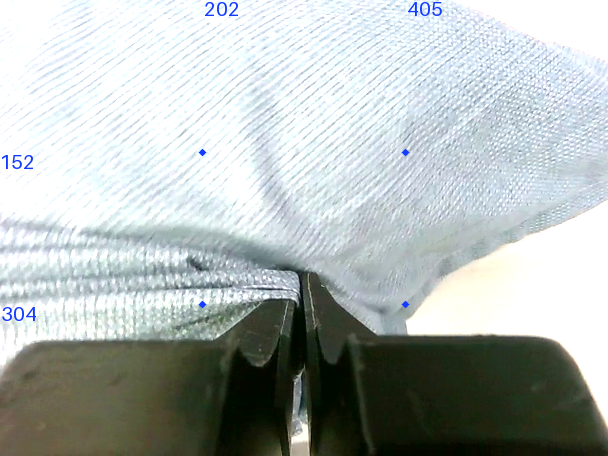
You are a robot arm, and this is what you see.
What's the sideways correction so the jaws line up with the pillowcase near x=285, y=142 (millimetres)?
2 mm left
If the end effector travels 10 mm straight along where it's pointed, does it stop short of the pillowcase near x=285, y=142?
yes
